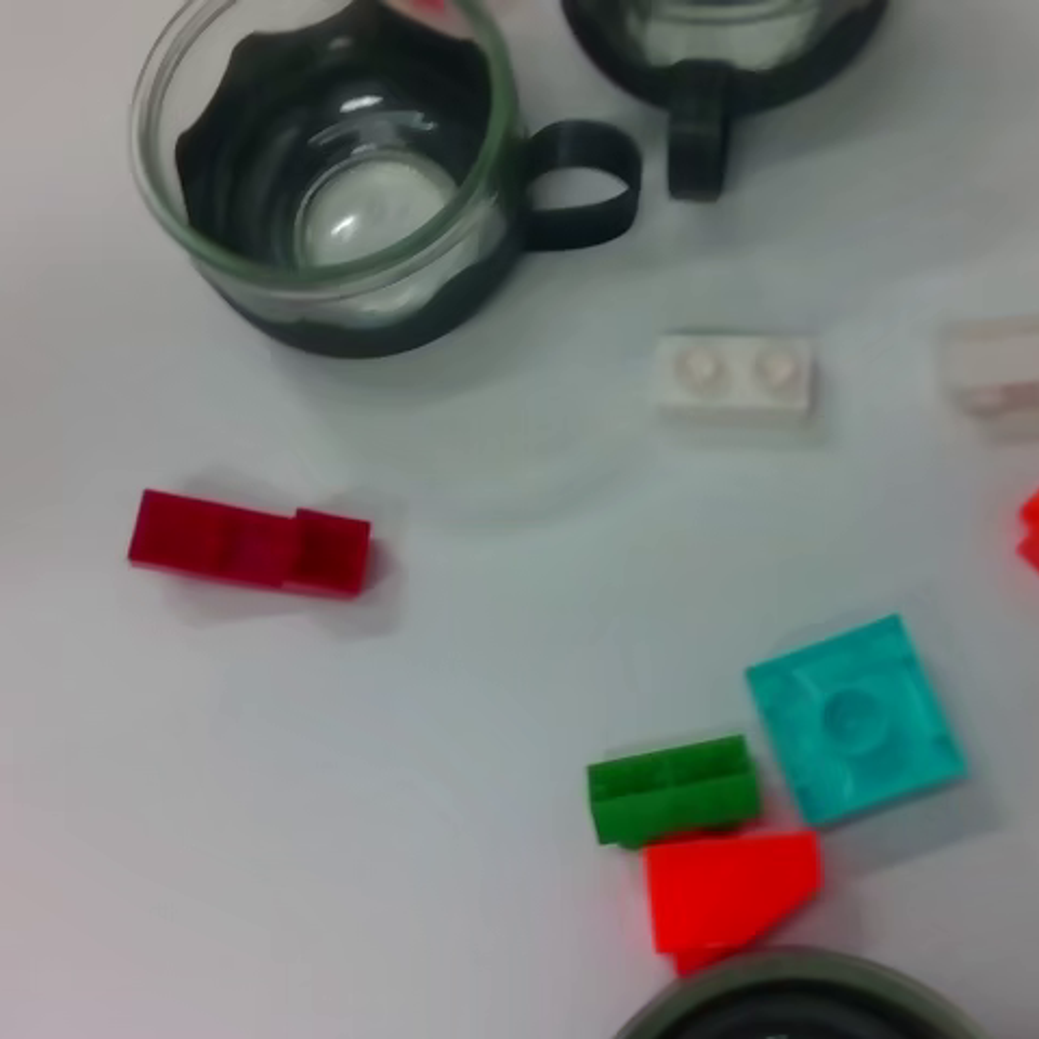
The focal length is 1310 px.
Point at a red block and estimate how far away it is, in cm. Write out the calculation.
Pixel: (717, 888)
Opposite edges: (652, 910), (816, 890)
Apparent size = √((816 − 652)² + (910 − 890)²) = 165 px
True size ≈ 3.1 cm
Depth = focal length × true size / apparent size = 1310 × 3.1 / 165 = 24.6 cm
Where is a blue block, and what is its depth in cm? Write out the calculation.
Pixel: (862, 737)
Opposite edges: (826, 641), (886, 804)
Apparent size = √((886 − 826)² + (804 − 641)²) = 174 px
True size ≈ 3.3 cm
Depth = focal length × true size / apparent size = 1310 × 3.3 / 174 = 24.8 cm
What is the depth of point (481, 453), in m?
0.291
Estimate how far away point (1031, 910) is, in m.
0.251
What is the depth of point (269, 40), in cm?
29.2
